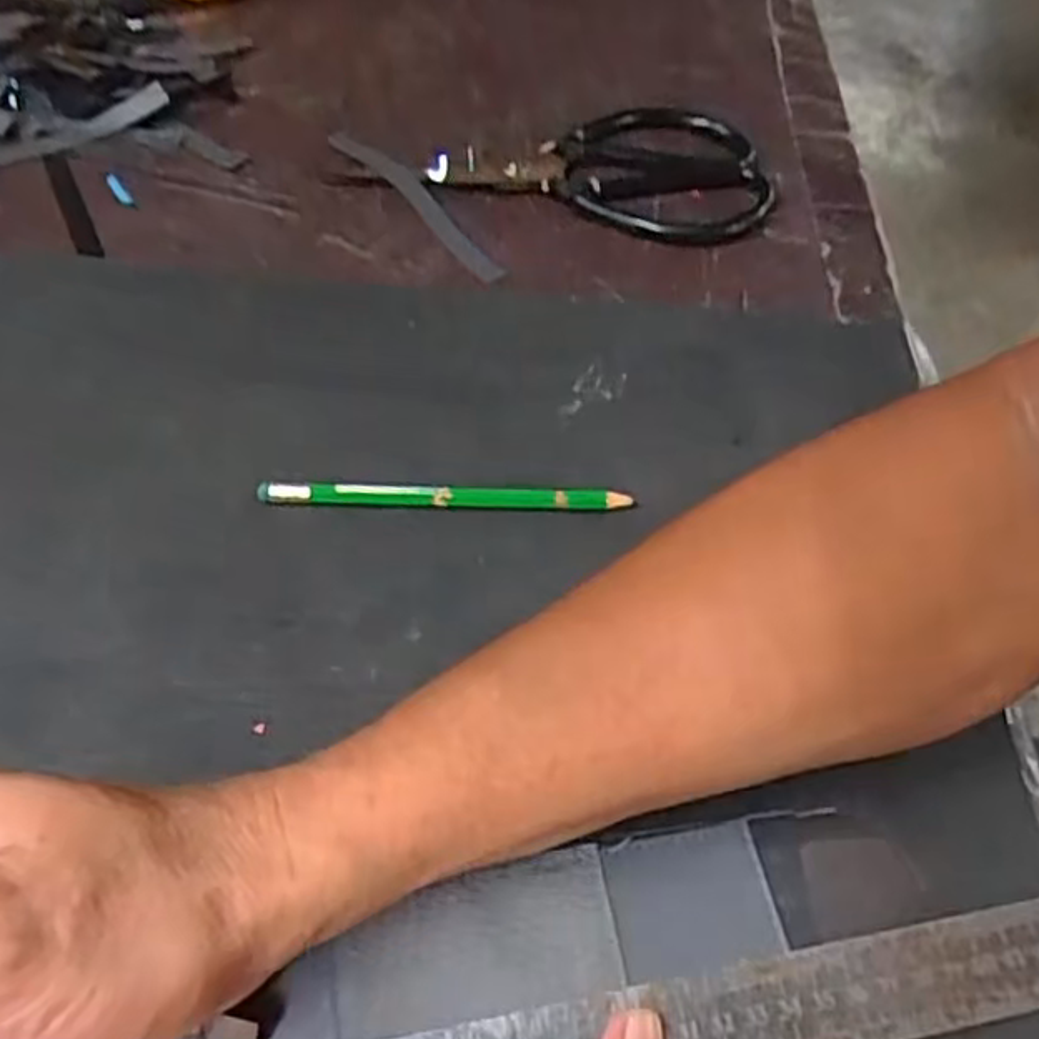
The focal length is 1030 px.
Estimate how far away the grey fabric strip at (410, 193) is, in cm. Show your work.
Edge pixels: (339, 132), (500, 279)
Physical span across the view ≈ 10.7 cm
Span in pixels = √((500 − 339)² + (279 − 132)²) = 218 px
Depth = focal length × physical span ÷ span in pixels = 1030 × 10.7 ÷ 218 = 50.6 cm
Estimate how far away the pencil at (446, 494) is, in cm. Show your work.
Edge pixels: (257, 491), (635, 501)
Physical span across the view ≈ 14.2 cm
Span in pixels = √((635 − 257)² + (501 − 491)²) = 378 px
Depth = focal length × physical span ÷ span in pixels = 1030 × 14.2 ÷ 378 = 38.7 cm
